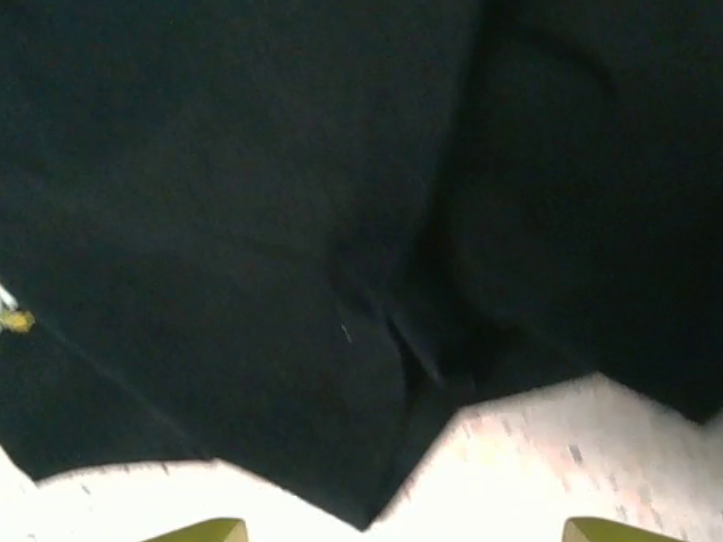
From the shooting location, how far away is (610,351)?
138 millimetres

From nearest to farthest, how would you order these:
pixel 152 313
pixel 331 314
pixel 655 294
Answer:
pixel 655 294 → pixel 331 314 → pixel 152 313

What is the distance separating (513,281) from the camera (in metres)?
0.147

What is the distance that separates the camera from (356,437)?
0.545 ft

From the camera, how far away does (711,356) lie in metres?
0.130

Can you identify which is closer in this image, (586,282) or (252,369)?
(586,282)

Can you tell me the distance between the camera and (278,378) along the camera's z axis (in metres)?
0.175

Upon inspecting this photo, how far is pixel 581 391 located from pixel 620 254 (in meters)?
0.033

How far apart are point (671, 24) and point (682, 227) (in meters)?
0.044

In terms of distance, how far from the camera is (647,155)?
0.138m

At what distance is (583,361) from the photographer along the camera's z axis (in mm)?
141

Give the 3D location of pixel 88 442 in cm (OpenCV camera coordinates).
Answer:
(-9.0, 5.7, 20.6)

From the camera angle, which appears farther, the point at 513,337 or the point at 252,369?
the point at 252,369

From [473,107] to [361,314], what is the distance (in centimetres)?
5.7

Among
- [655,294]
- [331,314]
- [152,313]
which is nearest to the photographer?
[655,294]

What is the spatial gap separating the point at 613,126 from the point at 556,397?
0.064 meters

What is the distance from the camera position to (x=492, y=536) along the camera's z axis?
0.493 ft

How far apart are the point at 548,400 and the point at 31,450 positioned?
0.570 ft

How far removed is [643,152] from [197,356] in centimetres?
13.1

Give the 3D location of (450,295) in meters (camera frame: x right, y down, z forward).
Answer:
(0.022, 0.006, 0.153)

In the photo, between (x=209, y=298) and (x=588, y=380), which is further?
(x=209, y=298)

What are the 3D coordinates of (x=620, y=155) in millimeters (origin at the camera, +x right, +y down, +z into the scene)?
(58, -26, 139)

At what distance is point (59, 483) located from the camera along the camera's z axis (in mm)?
218
